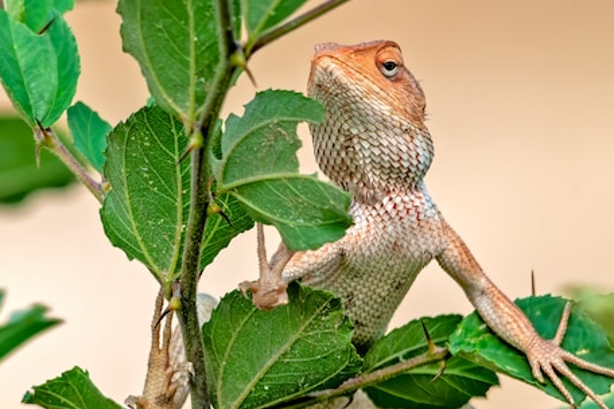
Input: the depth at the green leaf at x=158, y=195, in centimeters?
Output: 29.3 centimetres.
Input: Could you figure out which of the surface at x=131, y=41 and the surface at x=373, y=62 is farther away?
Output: The surface at x=373, y=62.
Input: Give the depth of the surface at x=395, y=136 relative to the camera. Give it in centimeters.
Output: 39.3 centimetres.
